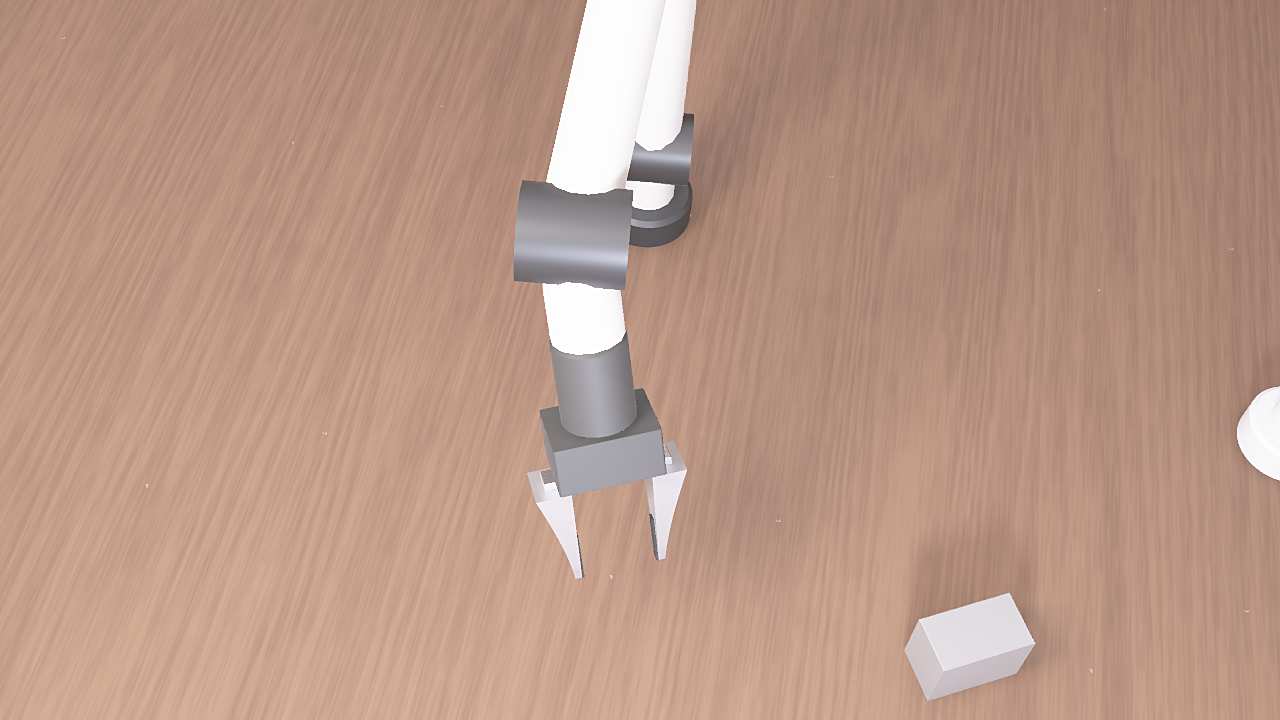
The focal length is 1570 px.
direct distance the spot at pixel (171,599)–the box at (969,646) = 0.592 m
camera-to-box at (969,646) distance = 1.135 m
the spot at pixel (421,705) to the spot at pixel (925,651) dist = 0.370 m
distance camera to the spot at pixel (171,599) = 1.178 m
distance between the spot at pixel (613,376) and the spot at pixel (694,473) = 0.306 m
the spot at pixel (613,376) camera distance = 0.980 m
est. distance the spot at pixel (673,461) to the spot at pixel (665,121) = 0.360 m
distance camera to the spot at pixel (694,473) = 1.269 m
